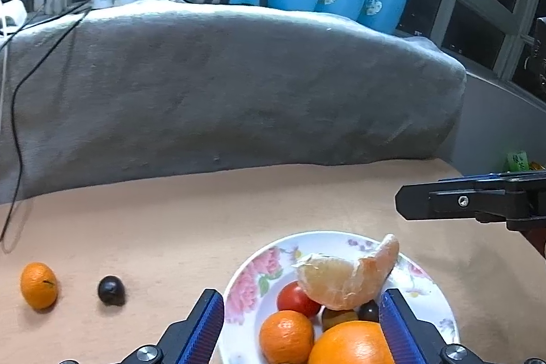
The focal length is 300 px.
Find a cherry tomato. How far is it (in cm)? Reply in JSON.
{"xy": [296, 299], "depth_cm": 20.7}
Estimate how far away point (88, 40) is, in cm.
18.1
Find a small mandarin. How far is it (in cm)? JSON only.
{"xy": [286, 338], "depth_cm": 17.1}
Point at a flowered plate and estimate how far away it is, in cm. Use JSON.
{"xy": [230, 360], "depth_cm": 16.3}
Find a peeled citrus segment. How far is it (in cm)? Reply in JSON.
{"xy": [346, 273], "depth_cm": 19.6}
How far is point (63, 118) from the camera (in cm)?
21.5
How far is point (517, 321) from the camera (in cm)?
24.9
